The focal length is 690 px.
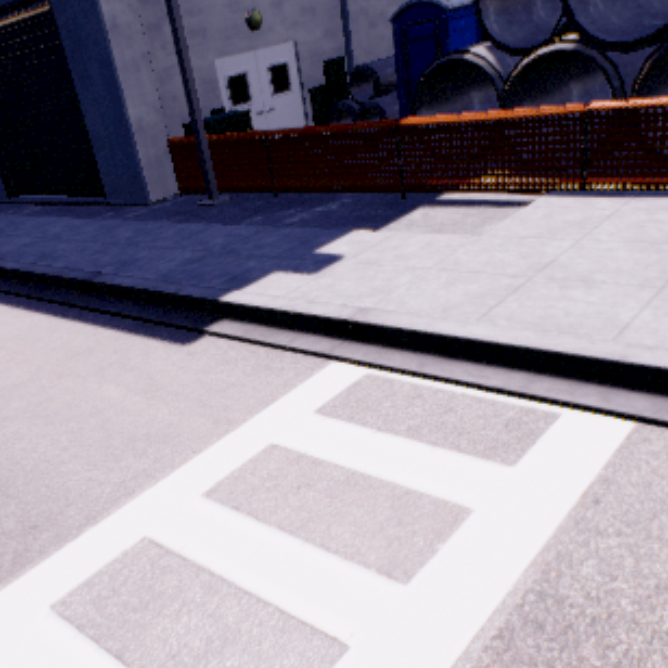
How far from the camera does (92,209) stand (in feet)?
54.6

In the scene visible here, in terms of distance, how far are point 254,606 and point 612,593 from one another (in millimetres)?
2035

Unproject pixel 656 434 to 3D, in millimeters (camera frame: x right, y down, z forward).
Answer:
(2294, 760, 5251)

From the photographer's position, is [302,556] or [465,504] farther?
[465,504]

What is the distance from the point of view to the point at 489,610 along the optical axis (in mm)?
3866

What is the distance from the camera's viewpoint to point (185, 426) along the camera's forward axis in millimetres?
6294

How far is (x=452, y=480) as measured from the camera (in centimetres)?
503

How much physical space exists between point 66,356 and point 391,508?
17.1ft

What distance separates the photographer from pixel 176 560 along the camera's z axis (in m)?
4.55

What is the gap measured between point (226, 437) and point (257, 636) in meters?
2.38

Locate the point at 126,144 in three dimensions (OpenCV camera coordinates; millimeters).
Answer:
(-4580, -4078, 15260)

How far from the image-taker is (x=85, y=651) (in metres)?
3.87

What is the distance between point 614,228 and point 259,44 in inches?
474

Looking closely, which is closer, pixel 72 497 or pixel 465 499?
pixel 465 499

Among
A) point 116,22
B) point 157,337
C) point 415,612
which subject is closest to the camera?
point 415,612

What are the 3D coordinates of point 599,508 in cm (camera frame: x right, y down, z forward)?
(168, 114, 457)

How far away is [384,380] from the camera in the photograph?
660 centimetres

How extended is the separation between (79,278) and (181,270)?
174 centimetres

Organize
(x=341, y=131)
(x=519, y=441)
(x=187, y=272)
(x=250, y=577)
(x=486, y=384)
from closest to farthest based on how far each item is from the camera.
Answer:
(x=250, y=577) < (x=519, y=441) < (x=486, y=384) < (x=187, y=272) < (x=341, y=131)

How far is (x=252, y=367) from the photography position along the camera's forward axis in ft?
23.9

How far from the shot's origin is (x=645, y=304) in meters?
6.71

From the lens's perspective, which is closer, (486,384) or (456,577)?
(456,577)

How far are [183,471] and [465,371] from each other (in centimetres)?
266
